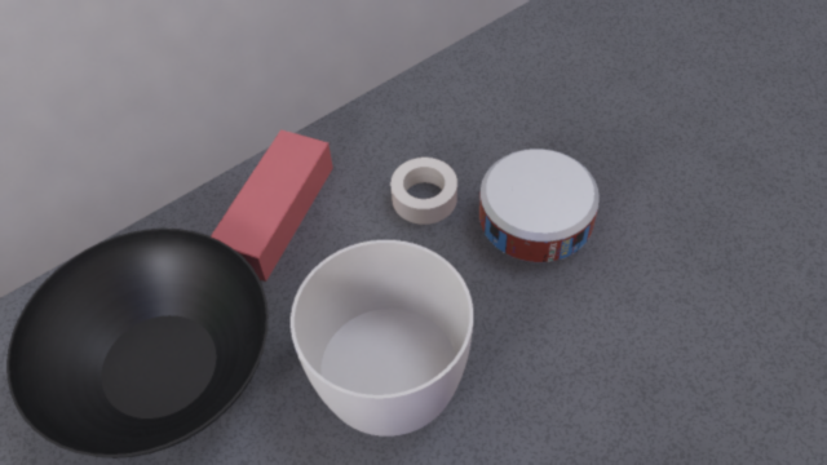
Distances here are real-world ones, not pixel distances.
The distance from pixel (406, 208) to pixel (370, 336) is 106 millimetres.
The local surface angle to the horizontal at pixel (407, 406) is 87 degrees.
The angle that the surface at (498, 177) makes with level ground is 1 degree.
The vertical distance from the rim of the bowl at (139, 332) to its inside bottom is 45 millimetres.
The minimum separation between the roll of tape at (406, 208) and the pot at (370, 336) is 74 millimetres.
